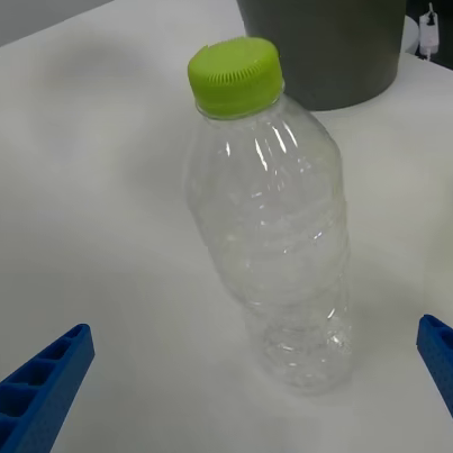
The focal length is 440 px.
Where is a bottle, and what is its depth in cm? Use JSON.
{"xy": [268, 195], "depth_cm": 15.8}
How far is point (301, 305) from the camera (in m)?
0.209
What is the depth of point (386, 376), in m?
0.264
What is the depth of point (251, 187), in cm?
15.7
